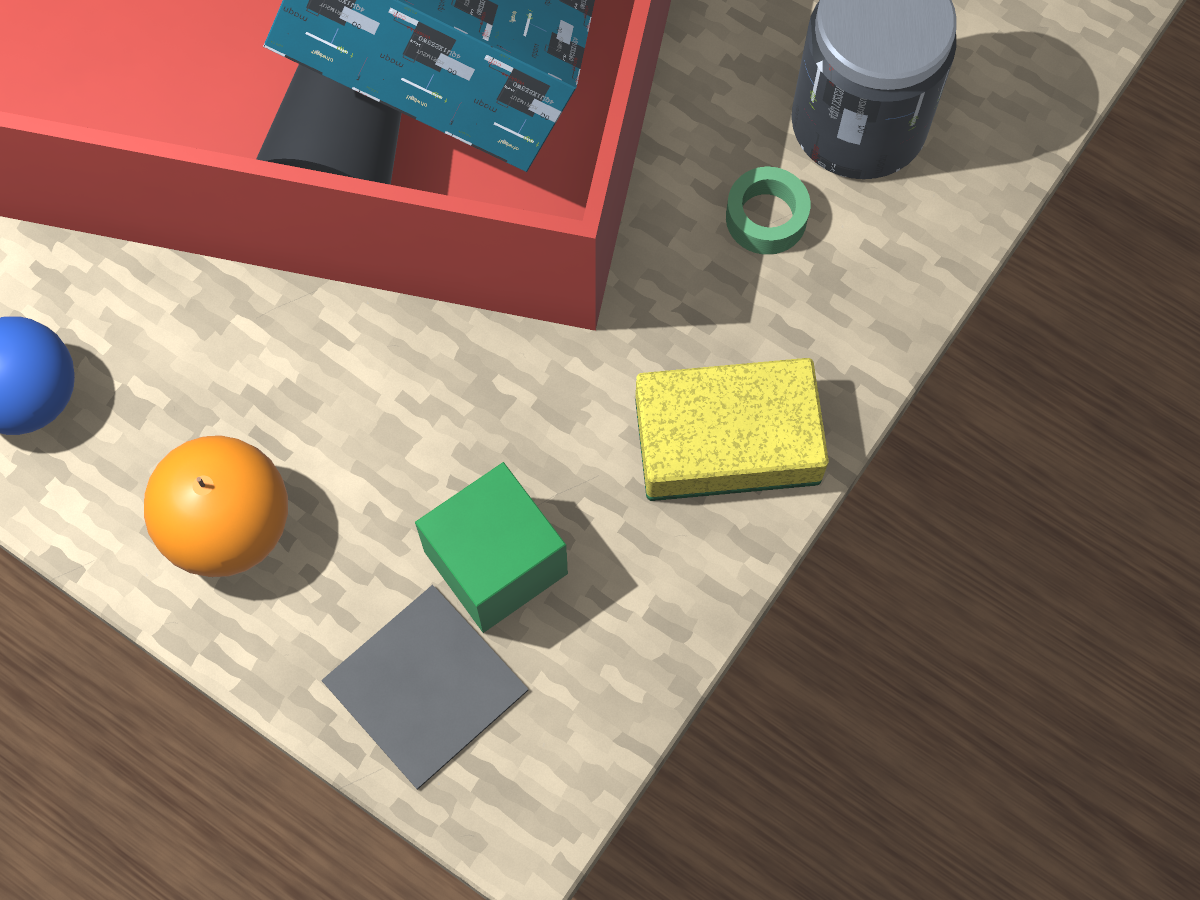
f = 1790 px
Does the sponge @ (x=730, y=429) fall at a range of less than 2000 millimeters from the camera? yes
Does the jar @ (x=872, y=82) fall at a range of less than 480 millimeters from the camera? no
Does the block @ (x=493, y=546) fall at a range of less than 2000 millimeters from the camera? yes
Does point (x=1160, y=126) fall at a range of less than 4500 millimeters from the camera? yes
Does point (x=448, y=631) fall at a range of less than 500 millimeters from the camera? no
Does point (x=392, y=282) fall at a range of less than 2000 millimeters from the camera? yes
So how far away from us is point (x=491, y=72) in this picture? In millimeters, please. 943 millimeters
